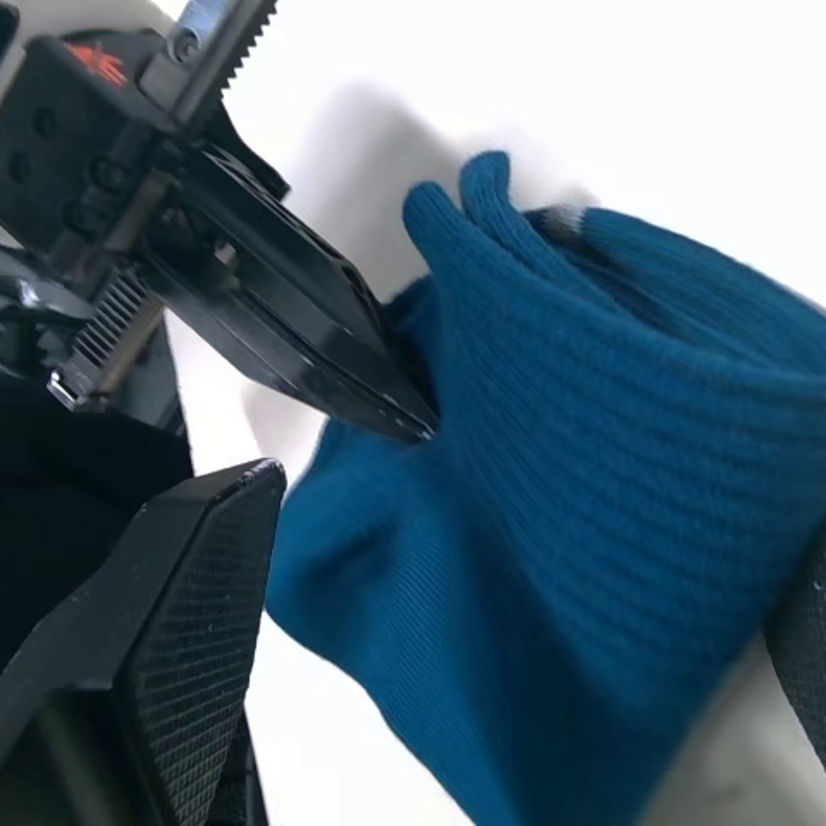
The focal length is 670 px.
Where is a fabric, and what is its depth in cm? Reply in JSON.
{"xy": [539, 580], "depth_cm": 9.2}
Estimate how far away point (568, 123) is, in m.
0.148
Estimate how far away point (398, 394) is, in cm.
13.3
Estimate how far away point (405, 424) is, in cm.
13.5
